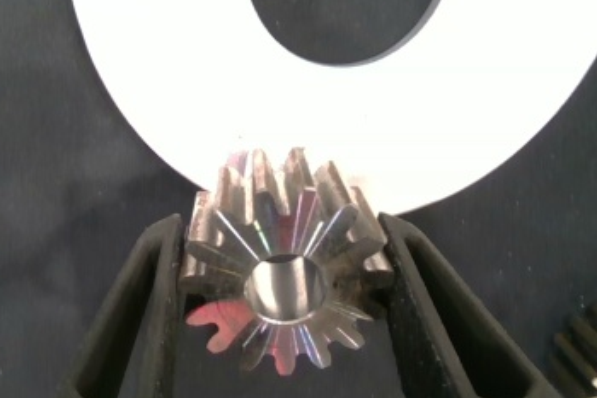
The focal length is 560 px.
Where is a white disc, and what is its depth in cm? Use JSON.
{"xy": [420, 115], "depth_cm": 14.8}
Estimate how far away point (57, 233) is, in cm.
17.2
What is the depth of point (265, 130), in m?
0.150
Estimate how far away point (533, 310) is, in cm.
18.0
